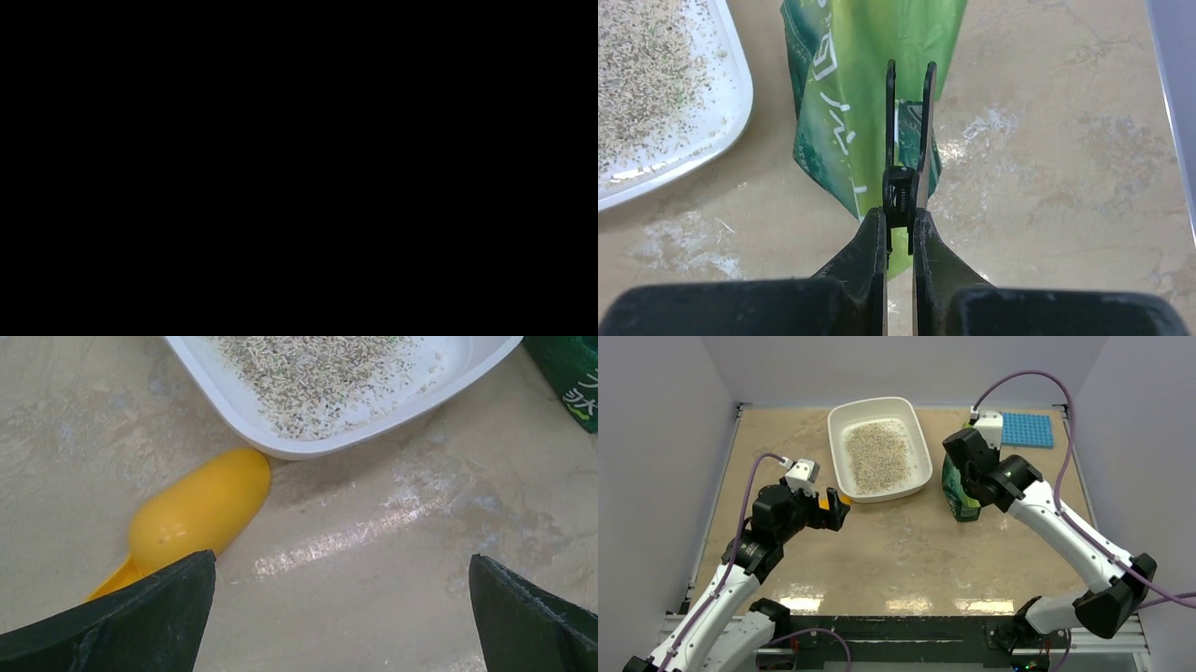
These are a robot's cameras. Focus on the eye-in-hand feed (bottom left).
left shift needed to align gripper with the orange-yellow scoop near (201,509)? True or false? True.
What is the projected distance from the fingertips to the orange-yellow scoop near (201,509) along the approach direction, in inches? Something like 4.1 inches.
